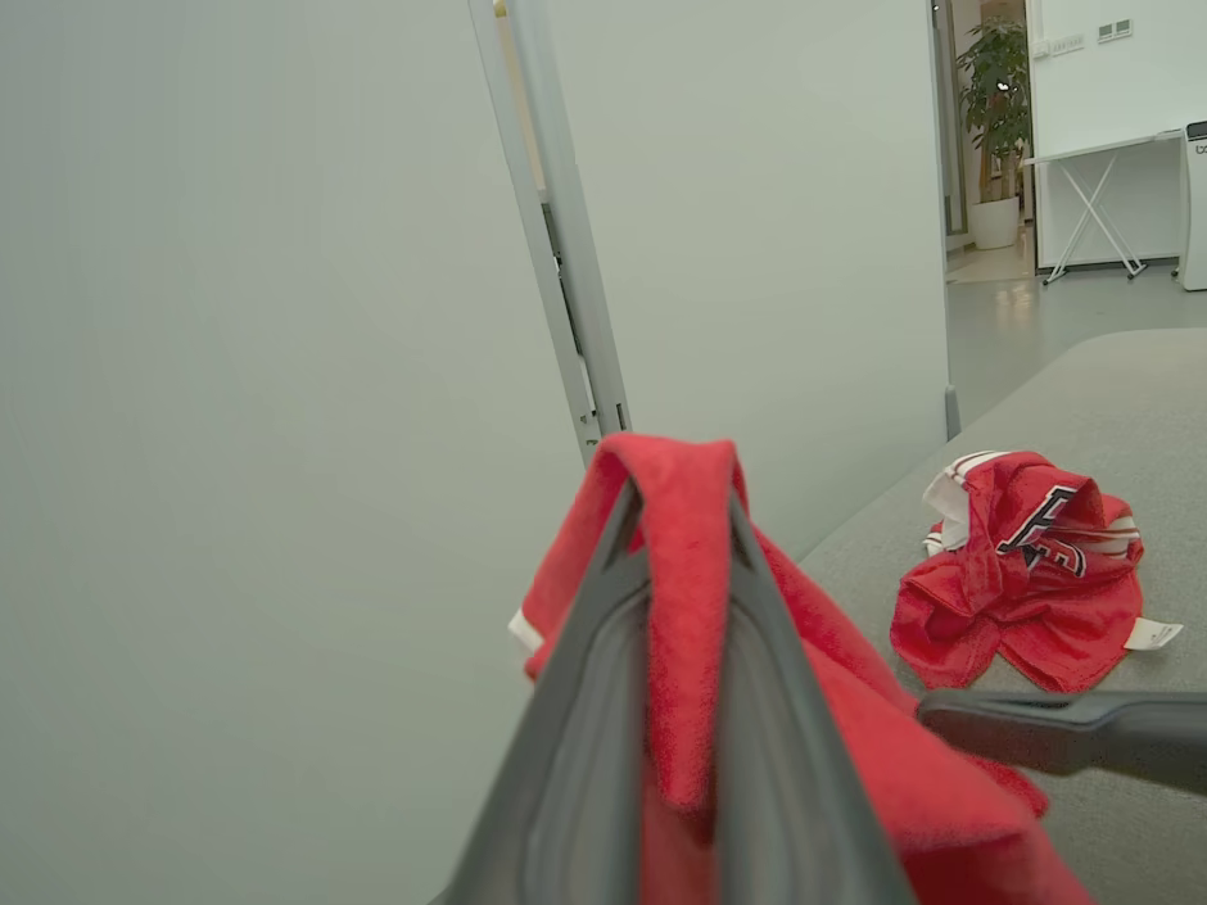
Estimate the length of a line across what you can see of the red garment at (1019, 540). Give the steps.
Actual size: about 14.7 cm
Edge pixels: (1014, 665), (1023, 452)
Size in pixels = sqrt((1023 - 1014)^2 + (665 - 452)^2) = 213 px
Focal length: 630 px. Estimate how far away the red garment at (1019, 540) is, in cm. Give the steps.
Distance = focal length * actual size / size in pixels = 630 * 14.7 / 213 = 43.5 cm
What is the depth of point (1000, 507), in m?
0.44
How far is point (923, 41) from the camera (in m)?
1.12
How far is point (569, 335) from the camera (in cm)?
69.1
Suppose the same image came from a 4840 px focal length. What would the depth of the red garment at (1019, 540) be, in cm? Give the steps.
Distance = focal length * actual size / size in pixels = 4840 * 14.7 / 213 = 334.0 cm
